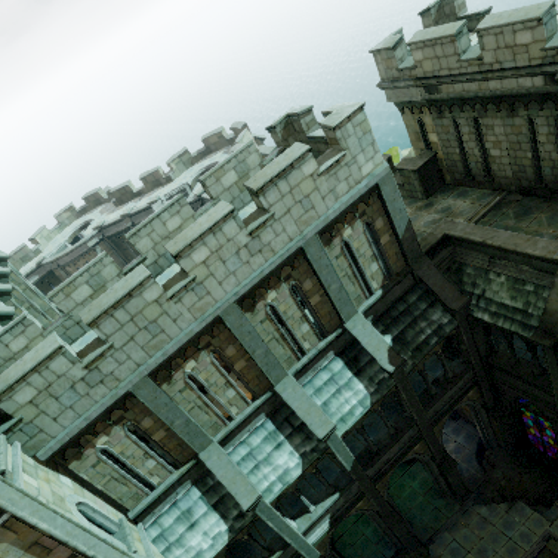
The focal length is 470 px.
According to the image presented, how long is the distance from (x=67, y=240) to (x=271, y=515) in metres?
40.6

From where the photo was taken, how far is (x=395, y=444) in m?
17.2

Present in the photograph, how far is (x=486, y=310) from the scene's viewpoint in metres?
16.2

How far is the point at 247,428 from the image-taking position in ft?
50.2

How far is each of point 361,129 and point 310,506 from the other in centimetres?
1268

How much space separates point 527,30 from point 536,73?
45.7 inches

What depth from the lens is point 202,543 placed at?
14164 mm

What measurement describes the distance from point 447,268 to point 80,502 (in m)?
14.1

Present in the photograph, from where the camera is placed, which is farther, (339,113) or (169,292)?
(339,113)

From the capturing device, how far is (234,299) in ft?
45.0

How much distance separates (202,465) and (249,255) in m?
6.98

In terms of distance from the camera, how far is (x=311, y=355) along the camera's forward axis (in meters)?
15.6

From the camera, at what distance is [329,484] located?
16.3 m

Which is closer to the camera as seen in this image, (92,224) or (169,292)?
(169,292)

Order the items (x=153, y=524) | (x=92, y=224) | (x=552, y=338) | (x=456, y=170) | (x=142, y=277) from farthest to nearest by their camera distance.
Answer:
1. (x=92, y=224)
2. (x=456, y=170)
3. (x=153, y=524)
4. (x=552, y=338)
5. (x=142, y=277)

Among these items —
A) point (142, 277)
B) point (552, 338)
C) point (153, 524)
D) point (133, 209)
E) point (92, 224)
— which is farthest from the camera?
point (92, 224)

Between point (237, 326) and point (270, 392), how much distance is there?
9.18 feet

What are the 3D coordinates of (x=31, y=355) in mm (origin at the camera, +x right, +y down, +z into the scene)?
(-6098, 1963, 11854)

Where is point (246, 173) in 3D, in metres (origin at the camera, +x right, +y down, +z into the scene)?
(-1.06, -3.42, 16.74)

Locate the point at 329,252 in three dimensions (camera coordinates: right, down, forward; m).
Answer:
(1.61, -0.76, 15.18)

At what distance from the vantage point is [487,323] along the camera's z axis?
641 inches

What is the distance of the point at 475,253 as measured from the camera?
16627 millimetres
